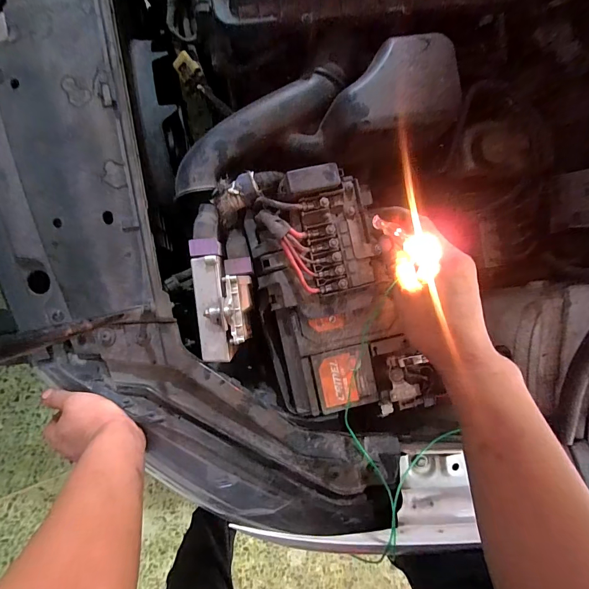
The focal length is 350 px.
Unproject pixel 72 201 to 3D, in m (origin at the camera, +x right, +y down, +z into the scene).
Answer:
(-0.258, -0.108, 0.404)

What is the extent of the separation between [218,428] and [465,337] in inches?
12.06

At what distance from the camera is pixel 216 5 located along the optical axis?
15.20 inches

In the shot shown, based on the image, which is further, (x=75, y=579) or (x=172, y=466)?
(x=172, y=466)

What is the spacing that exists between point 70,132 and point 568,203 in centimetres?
65.4

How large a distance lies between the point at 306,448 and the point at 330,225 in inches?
10.80

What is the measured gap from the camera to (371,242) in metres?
0.416

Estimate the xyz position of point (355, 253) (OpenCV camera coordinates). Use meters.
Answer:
(0.072, -0.049, 0.414)

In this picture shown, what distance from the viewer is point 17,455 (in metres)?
1.054

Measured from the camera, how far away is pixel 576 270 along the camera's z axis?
1.596 ft

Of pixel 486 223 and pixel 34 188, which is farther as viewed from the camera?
pixel 486 223

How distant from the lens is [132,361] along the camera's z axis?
42.4cm

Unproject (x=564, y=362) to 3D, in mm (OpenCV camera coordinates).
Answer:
(328, 83, 423)

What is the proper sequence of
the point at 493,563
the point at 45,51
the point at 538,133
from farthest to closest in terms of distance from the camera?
the point at 538,133 → the point at 45,51 → the point at 493,563

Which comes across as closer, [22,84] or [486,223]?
[22,84]

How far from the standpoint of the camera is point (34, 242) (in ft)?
1.365

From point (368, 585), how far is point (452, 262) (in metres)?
1.405

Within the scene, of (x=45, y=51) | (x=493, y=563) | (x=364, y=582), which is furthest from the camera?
(x=364, y=582)

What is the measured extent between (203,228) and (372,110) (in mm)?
230

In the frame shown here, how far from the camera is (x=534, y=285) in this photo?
53.0cm

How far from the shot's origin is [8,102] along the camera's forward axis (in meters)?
0.404

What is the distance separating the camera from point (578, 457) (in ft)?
1.278

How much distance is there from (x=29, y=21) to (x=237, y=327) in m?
0.418
